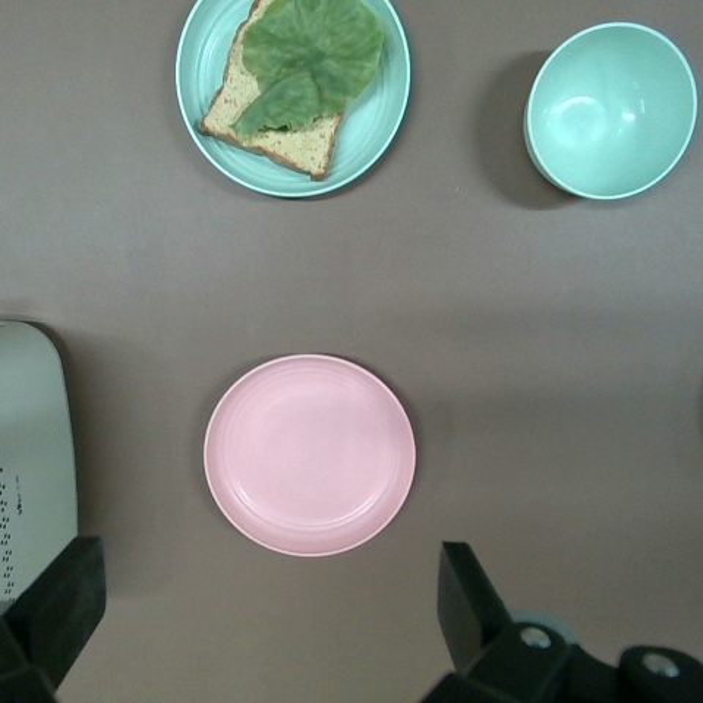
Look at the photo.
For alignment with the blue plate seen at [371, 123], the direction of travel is right.
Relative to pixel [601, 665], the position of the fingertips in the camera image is higher.
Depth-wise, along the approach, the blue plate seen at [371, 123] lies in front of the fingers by 354 mm.
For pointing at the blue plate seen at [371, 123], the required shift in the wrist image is up.
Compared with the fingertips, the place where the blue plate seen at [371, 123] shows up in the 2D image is higher.
